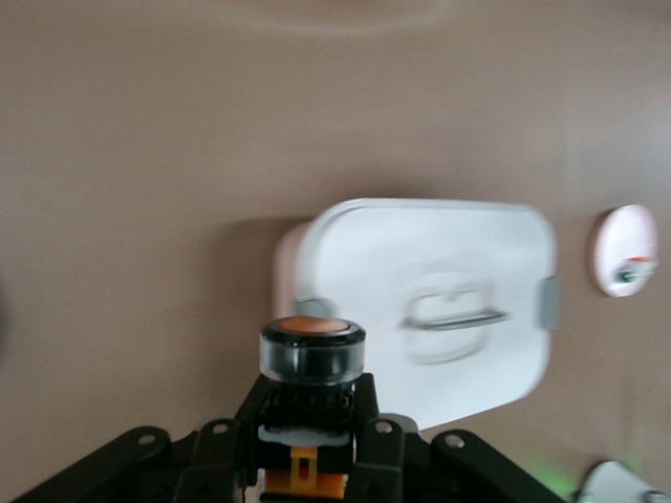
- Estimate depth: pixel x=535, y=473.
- roughly 763 mm
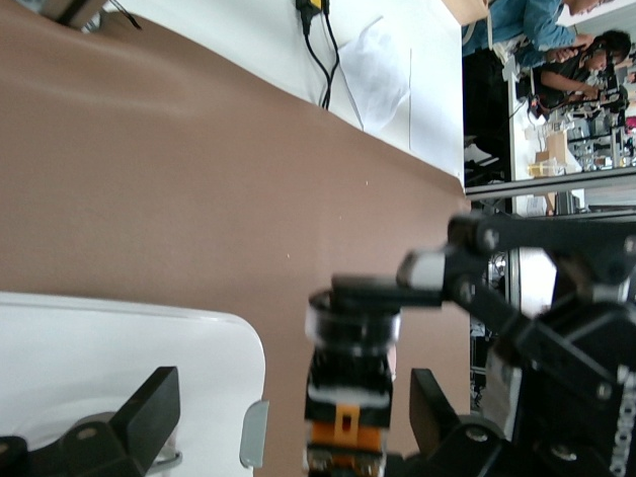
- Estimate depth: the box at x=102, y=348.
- roughly 300 mm
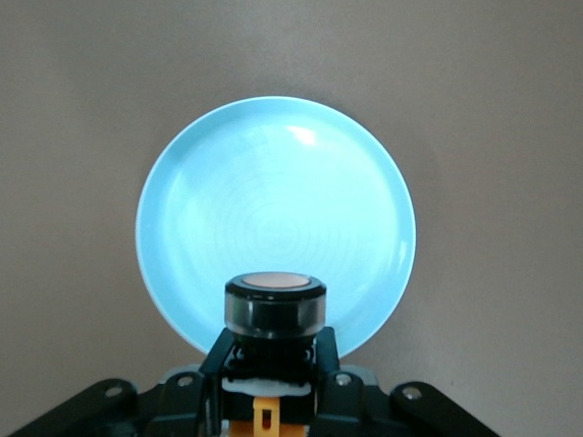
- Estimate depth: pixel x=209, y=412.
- roughly 120 mm
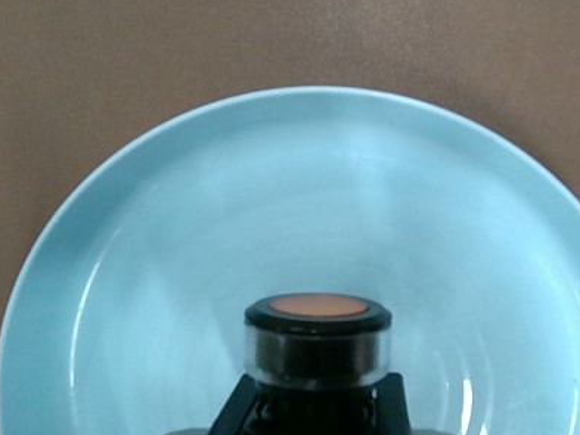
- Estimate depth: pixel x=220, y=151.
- roughly 162 mm
